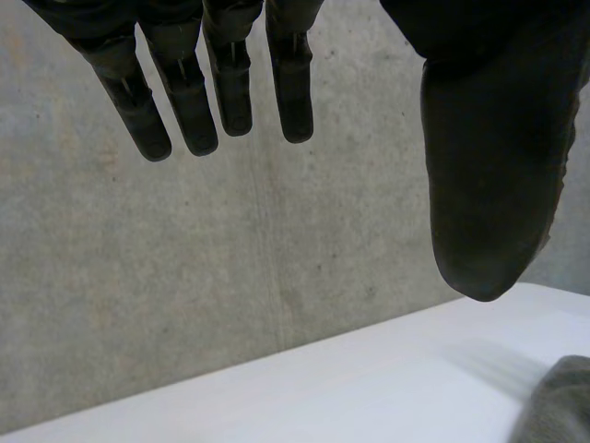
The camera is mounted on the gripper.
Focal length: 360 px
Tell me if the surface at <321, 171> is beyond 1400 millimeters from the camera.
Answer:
No.
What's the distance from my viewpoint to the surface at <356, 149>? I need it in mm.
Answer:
The z-distance from the camera to the surface at <356, 149> is 749 millimeters.
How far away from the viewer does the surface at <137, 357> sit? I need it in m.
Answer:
The surface at <137, 357> appears at a camera distance of 0.627 meters.
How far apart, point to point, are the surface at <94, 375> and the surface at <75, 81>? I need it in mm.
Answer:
The vector from the surface at <94, 375> to the surface at <75, 81> has a length of 481 millimeters.
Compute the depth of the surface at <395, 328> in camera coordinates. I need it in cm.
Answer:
The range from the camera to the surface at <395, 328> is 75.7 centimeters.
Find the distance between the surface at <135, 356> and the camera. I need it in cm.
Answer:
Along the camera's viewing axis, the surface at <135, 356> is 62.5 centimeters out.
